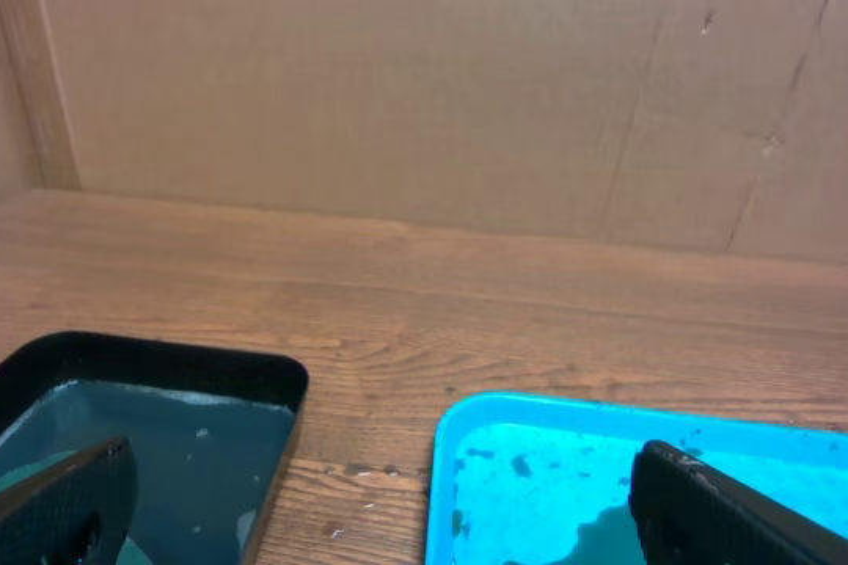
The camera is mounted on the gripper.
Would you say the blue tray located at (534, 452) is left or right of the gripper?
Right

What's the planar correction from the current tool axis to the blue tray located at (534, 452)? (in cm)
9.1 cm right; 15.6 cm down

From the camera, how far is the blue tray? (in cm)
31.0 cm

